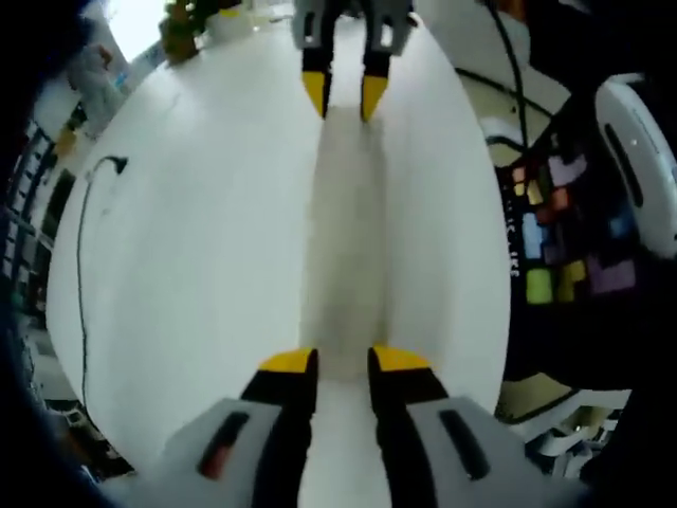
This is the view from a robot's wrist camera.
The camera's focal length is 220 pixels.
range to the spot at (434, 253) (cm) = 16.9
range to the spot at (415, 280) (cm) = 16.4
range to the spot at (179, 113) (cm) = 26.0
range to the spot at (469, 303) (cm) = 15.6
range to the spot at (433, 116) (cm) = 22.0
